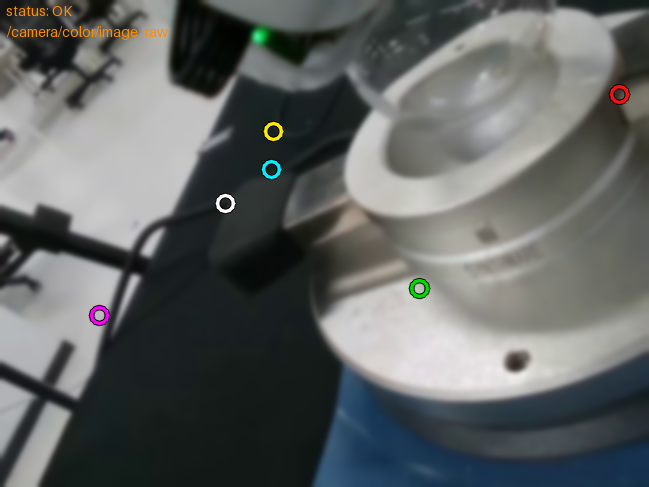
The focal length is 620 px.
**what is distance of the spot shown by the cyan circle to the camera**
51.7 centimeters.

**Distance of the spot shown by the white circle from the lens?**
49.6 centimeters.

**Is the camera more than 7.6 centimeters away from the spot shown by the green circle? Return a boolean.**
True

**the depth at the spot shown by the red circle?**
14.4 centimeters.

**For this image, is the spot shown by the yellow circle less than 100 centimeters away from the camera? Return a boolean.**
True

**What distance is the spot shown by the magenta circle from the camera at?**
244.8 centimeters.

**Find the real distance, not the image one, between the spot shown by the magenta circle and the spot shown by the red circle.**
251.6 centimeters.

